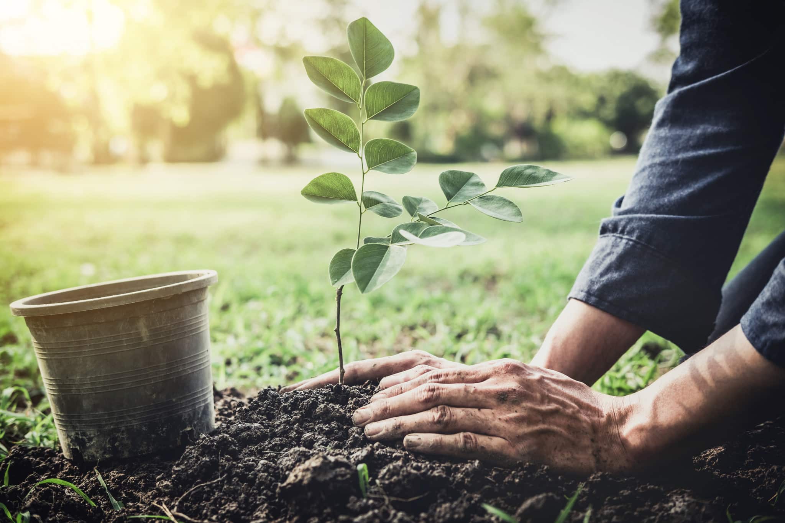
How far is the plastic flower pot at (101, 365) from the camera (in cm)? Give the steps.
Opposite edges: (10, 308), (208, 308)
Real span ≈ 14.4 cm
Apparent span = 208 − 10 = 198 px
Focal length ≈ 860 px
Depth = focal length × real span / apparent span = 860 × 14.4 / 198 = 62.5 cm
